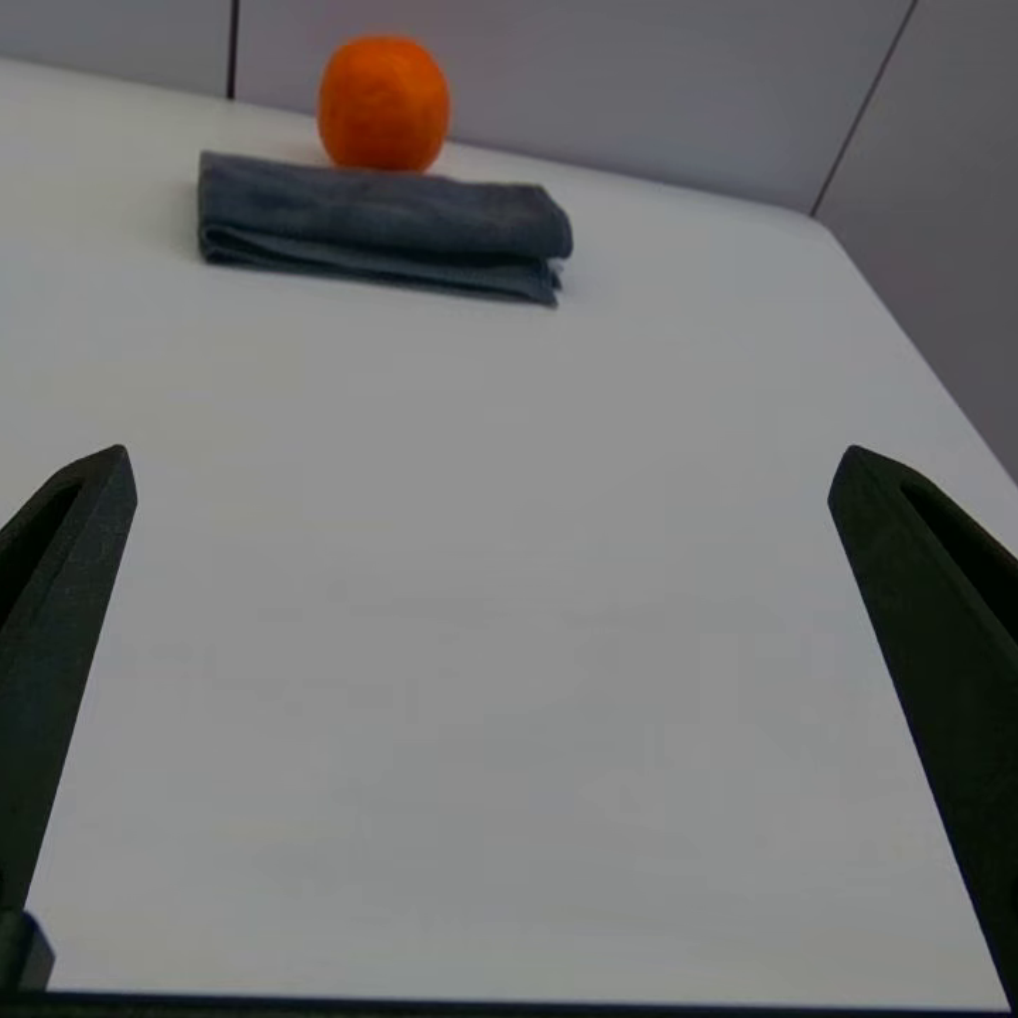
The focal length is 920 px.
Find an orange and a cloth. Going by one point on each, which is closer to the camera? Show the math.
Orange: pixel (383, 94), depth ~ 47.6 cm
Cloth: pixel (365, 224), depth ~ 42.9 cm
Depths: 42.9 < 47.6
Closer to the camera: cloth
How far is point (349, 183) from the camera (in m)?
0.452
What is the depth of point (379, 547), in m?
0.293
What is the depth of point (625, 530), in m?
0.320
